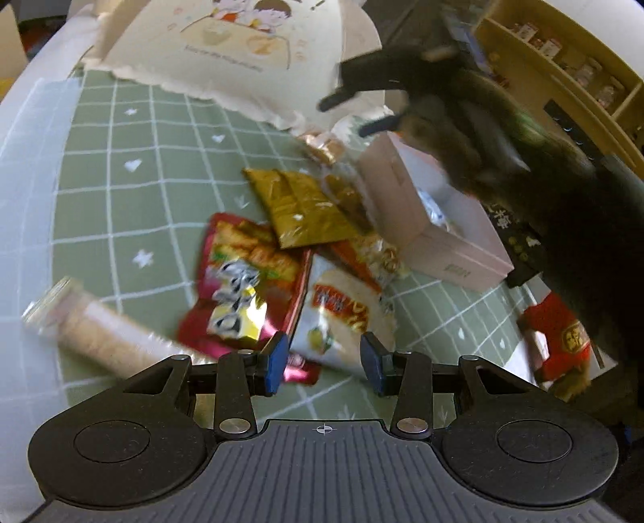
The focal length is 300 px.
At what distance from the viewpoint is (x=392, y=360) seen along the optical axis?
104 millimetres

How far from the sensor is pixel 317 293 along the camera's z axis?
215 millimetres

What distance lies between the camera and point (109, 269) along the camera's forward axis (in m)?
0.164

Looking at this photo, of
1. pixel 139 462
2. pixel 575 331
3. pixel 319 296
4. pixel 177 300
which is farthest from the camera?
pixel 575 331

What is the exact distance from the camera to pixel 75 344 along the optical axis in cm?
11.4

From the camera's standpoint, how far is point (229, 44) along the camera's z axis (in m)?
0.318

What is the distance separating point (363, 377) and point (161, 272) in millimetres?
164

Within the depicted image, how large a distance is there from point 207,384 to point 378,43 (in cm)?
75.5

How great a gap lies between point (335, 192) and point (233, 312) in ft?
0.596

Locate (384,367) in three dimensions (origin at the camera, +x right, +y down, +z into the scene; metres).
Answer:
(0.022, 0.036, 0.101)

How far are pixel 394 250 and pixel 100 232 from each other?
267 mm

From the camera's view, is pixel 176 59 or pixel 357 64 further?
pixel 176 59

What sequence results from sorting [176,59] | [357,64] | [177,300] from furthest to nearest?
1. [176,59]
2. [357,64]
3. [177,300]

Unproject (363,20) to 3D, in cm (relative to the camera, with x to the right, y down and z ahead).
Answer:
(9.4, -56.2, 51.6)

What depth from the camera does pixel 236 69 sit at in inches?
13.27

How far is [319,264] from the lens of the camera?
235 millimetres

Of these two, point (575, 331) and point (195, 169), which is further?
point (575, 331)

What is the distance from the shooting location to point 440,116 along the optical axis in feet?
0.747

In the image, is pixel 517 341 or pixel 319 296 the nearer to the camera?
pixel 319 296

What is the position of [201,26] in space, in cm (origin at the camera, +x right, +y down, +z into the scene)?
(-16.6, -33.1, 29.3)

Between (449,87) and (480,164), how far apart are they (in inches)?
3.08

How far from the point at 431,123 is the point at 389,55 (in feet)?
0.248

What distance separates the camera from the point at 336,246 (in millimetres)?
274
